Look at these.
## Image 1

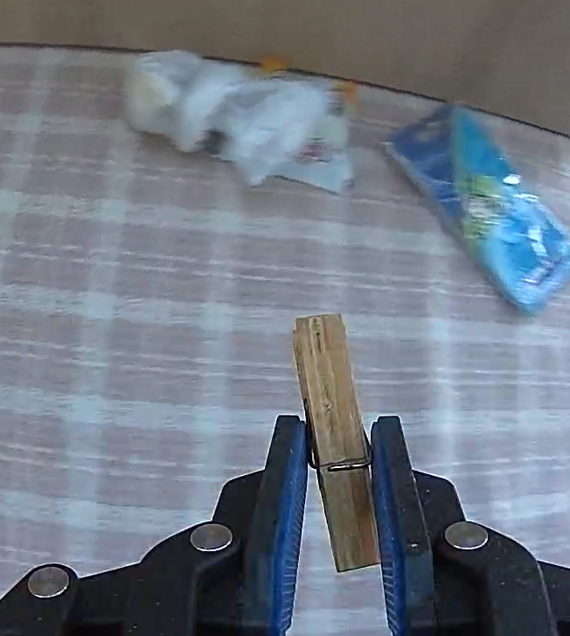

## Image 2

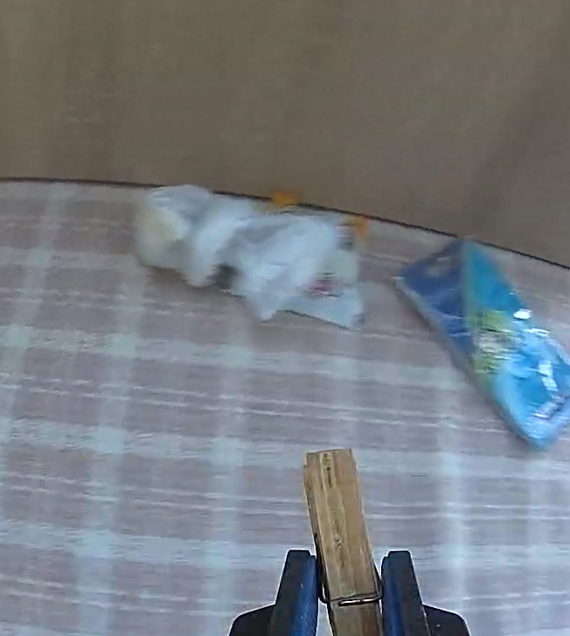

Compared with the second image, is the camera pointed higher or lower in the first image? lower
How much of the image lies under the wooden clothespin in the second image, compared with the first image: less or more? less
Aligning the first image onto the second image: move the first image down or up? down
